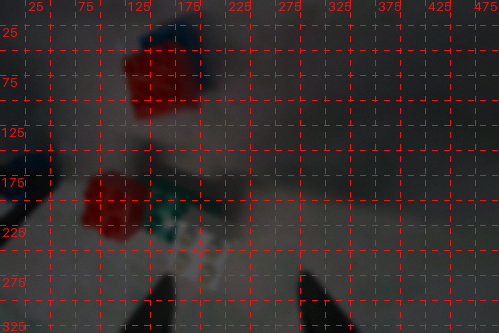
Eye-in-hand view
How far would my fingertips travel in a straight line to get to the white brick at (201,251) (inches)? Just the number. 1.3
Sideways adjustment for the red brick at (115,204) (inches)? left by 2.8
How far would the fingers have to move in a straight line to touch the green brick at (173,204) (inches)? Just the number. 2.6
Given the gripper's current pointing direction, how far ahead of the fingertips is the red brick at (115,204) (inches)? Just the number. 1.7
